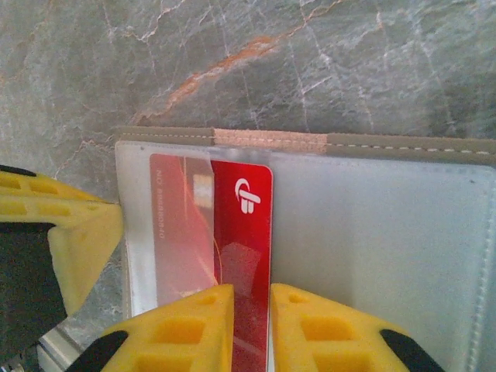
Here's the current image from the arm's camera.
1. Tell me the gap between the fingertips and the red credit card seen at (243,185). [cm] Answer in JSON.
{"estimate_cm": 3.5}
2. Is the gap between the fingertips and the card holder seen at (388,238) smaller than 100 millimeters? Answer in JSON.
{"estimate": true}
